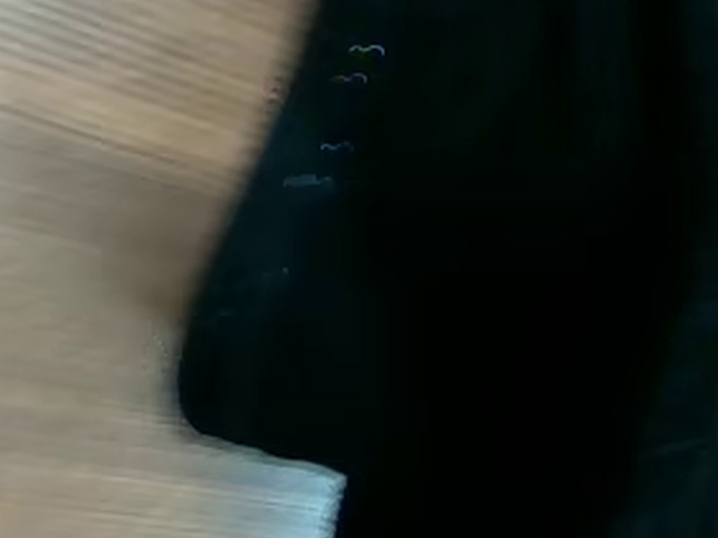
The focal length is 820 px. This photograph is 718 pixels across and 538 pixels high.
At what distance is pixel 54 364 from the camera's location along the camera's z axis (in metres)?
0.20

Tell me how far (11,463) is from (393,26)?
14.6 cm

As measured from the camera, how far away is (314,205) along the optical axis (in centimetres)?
20.2

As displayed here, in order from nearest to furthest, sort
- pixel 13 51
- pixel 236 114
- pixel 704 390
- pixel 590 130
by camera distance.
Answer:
1. pixel 13 51
2. pixel 236 114
3. pixel 590 130
4. pixel 704 390

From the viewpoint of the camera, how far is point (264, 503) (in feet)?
0.78

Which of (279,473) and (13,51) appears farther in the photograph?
(279,473)

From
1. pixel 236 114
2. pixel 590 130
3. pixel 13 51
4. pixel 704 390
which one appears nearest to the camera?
pixel 13 51

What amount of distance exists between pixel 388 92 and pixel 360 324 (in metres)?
0.06

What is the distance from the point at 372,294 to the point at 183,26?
0.08 meters

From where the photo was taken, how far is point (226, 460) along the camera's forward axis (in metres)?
0.23

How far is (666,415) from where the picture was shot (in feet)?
0.87

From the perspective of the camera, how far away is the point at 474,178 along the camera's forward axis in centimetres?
21.3

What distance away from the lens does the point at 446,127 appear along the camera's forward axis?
0.673 feet

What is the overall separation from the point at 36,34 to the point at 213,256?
6.5cm

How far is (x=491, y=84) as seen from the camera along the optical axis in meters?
0.20

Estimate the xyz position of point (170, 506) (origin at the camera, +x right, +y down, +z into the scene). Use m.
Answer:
(-0.054, 0.068, 0.227)

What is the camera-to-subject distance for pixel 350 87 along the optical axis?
19.3 centimetres

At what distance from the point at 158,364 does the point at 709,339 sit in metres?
0.16

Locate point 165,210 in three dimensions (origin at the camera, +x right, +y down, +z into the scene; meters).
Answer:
(-0.046, -0.014, 0.191)

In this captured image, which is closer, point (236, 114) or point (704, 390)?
point (236, 114)

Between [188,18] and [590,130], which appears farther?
[590,130]

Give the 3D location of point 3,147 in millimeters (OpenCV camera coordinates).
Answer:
(-79, -27, 174)

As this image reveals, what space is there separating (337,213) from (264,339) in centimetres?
3.8
